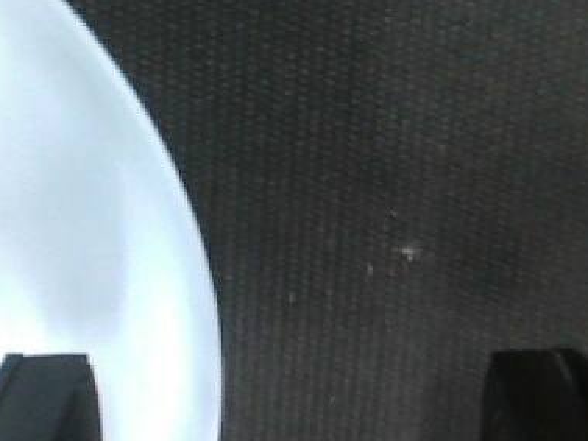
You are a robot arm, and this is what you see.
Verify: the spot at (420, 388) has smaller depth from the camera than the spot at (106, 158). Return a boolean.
False

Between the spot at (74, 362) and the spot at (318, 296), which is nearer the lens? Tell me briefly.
The spot at (74, 362) is closest.

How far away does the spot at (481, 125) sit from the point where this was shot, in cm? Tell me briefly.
Roughly 13.3 cm from the viewpoint.

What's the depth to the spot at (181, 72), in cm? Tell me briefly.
The camera is 13.2 cm from the spot at (181, 72).

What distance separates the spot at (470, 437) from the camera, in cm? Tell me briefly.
Around 14.9 cm.

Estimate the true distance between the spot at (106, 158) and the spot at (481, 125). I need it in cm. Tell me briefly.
About 6.3 cm, straight-line.

